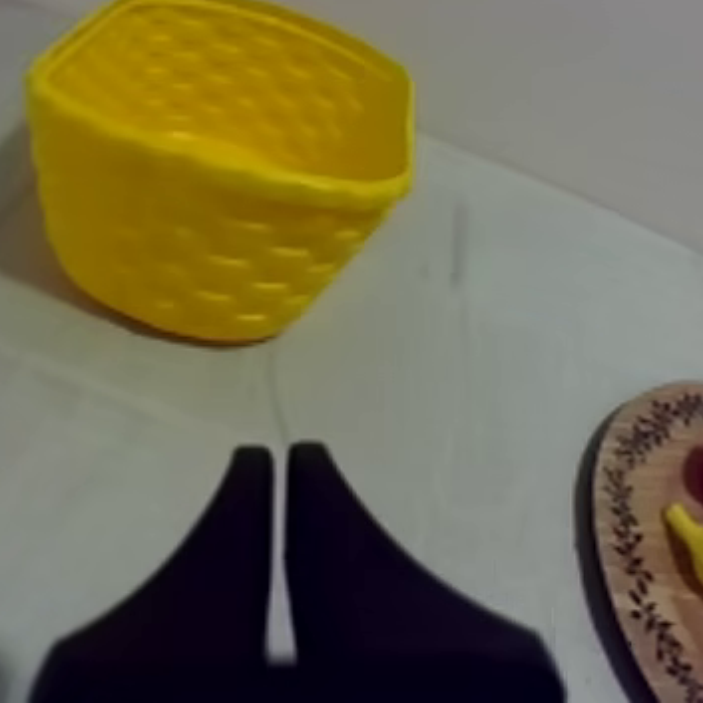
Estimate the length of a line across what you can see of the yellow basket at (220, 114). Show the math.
Actual size ≈ 17.4 cm
Edges: (28, 97), (376, 226)
Apparent size = √((376 − 28)² + (226 − 97)²) = 371 px
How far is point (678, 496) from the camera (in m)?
0.410
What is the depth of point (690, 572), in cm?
36.8
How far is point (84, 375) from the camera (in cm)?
37.6
